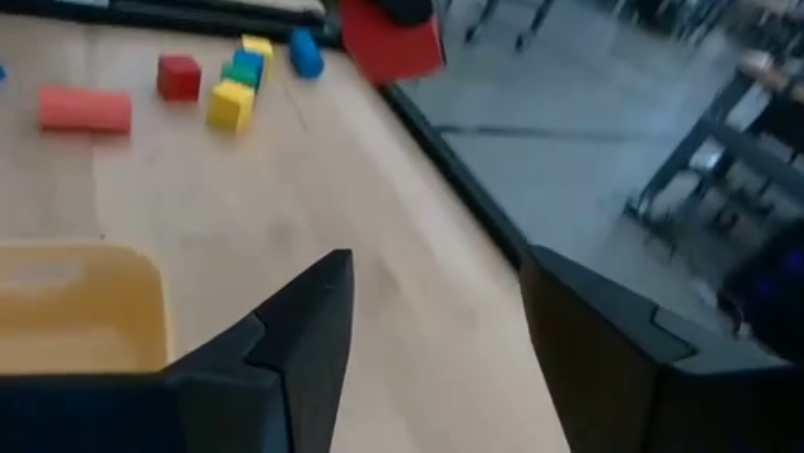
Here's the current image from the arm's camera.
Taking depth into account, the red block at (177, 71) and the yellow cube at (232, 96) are 53 mm apart.
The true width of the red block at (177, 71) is 36 mm.
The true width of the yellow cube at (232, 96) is 34 mm.
